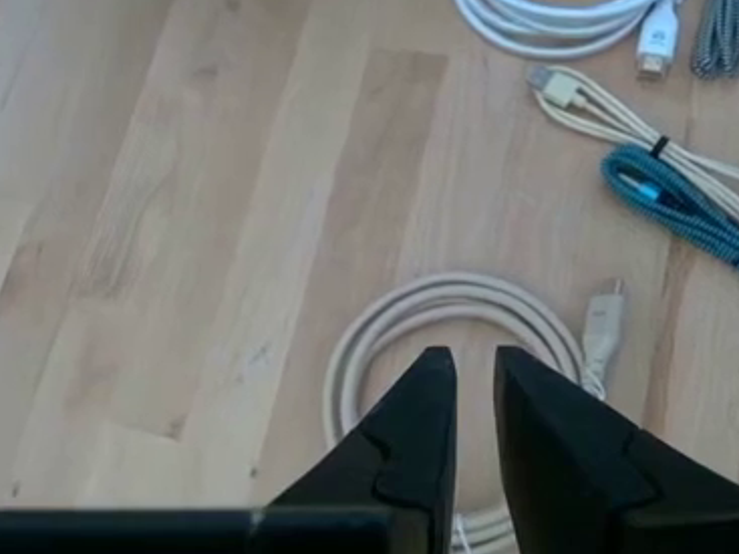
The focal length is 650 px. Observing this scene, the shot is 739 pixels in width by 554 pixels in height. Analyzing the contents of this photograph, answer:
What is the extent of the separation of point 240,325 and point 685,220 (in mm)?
244

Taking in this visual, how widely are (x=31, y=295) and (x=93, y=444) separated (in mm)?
100

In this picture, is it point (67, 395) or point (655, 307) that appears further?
point (67, 395)

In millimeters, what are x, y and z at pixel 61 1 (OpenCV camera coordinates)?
(-210, -189, 449)

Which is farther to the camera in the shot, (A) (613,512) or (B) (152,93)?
(B) (152,93)

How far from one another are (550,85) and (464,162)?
6.4 centimetres

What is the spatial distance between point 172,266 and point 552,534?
342 mm

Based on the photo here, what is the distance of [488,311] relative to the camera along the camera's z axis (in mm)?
334

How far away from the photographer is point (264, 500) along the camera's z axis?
0.34 metres

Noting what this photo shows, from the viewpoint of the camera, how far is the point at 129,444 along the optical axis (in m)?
0.37

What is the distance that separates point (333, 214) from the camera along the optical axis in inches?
14.70

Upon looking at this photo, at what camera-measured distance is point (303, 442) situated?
34.7 cm

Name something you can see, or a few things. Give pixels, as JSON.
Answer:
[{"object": "coiled cream cable", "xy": [454, 339]}]

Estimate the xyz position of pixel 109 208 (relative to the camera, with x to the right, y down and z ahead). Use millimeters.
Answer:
(-157, -42, 404)

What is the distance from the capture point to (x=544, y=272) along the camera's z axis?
0.34m

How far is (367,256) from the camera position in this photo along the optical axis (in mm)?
364

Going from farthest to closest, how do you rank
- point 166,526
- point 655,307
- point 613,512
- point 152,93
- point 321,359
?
1. point 152,93
2. point 321,359
3. point 655,307
4. point 613,512
5. point 166,526

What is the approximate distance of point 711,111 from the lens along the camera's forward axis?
342mm
